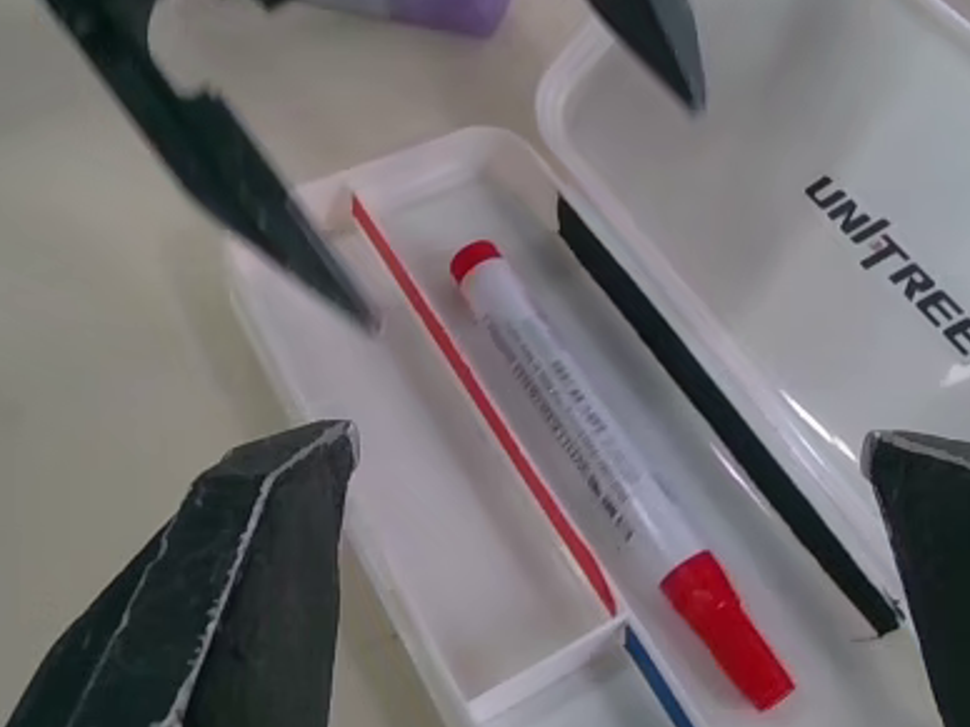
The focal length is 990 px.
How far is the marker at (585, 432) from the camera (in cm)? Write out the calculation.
Actual size: about 13.3 cm
Opposite edges: (459, 254), (776, 703)
Apparent size = sqrt((776 - 459)^2 + (703 - 254)^2) = 550 px
Depth = focal length * actual size / apparent size = 990 * 13.3 / 550 = 23.9 cm
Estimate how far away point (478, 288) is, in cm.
25.7
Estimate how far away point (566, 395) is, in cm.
24.3
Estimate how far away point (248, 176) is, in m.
0.178
